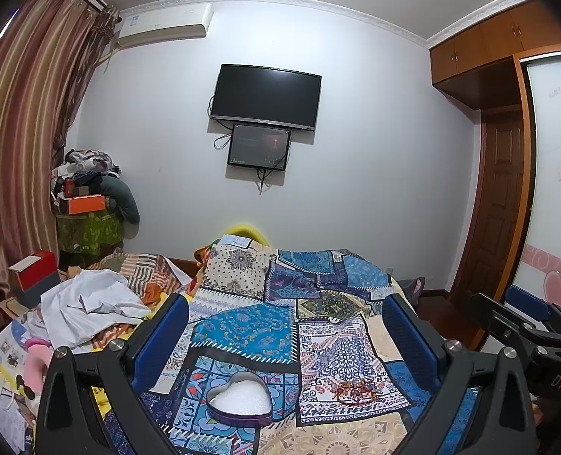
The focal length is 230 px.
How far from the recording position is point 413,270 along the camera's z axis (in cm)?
189.1

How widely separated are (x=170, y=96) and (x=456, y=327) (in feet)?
9.862

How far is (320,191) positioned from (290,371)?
1.423 metres

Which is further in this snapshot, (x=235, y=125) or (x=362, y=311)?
(x=235, y=125)

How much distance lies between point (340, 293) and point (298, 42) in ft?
5.877

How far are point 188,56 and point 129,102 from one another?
1.983ft

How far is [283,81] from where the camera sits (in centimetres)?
140.6

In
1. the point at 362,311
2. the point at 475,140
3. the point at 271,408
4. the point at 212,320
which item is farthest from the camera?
the point at 475,140

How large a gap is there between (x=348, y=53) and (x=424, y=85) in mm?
757

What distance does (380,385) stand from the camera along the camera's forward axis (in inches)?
11.75

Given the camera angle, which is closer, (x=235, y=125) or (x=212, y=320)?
(x=212, y=320)

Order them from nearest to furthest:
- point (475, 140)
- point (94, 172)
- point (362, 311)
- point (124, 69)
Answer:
1. point (362, 311)
2. point (94, 172)
3. point (124, 69)
4. point (475, 140)

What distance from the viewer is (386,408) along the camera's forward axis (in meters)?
0.232

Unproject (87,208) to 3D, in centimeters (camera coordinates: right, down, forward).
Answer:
(-123.7, -12.3, 109.8)

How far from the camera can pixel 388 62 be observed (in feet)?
4.755

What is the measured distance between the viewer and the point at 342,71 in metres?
1.463

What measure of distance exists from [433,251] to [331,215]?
112.2 cm

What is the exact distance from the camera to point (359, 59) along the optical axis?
143.8 centimetres

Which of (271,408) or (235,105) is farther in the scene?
(235,105)

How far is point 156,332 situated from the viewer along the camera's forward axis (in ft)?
0.258

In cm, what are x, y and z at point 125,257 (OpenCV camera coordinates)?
(-82.1, 15.8, 102.8)

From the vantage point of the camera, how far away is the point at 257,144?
1492mm

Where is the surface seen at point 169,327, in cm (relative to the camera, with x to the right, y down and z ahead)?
(-5.1, 4.5, 9.0)
